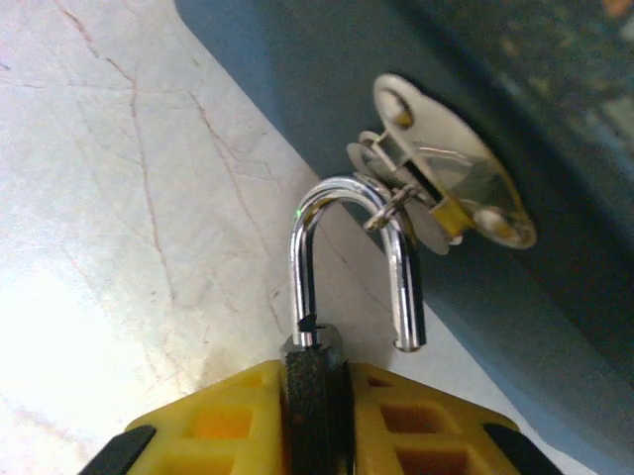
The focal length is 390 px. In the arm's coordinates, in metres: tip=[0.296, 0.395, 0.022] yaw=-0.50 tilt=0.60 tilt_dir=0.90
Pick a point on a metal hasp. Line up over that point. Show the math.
Metal hasp: pixel (452, 193)
Going straight down, the gripper lands at: (318, 385)
Offset right in the image: about 0.015 m
Offset up in the image: about 0.035 m
Image right, in the arm's axes = (cos(yaw), sin(yaw)) = (cos(-0.50), sin(-0.50)) = (0.878, -0.479)
Image up, in the arm's axes = (-sin(yaw), cos(yaw)) = (0.479, 0.878)
Move = offset right * image right + offset up * image up = 0.015 * (0.878, -0.479) + 0.035 * (0.479, 0.878) = (0.030, 0.024) m
New position = tip + move = (0.296, 0.395) + (0.030, 0.024) = (0.326, 0.419) m
Distance to move = sqrt(0.030^2 + 0.024^2) = 0.038 m
Lined up to begin with (within 0.02 m)? 0.038 >= 0.02, so no
